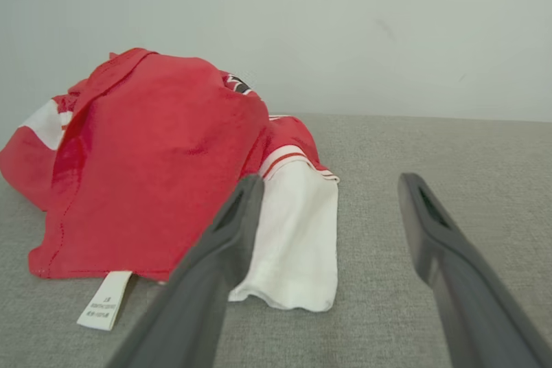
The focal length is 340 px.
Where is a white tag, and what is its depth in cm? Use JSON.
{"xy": [101, 311], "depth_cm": 17.9}
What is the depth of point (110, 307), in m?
0.179
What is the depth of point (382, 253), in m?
0.218
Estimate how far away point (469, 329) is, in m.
0.060
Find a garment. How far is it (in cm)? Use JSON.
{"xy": [128, 158], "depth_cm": 20.8}
